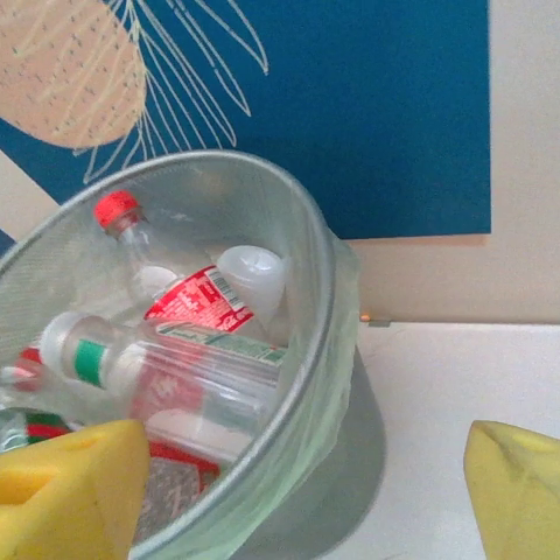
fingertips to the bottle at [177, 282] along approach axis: 18.5 centimetres
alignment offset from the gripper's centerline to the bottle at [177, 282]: 8.0 centimetres to the left; 5.8 centimetres down
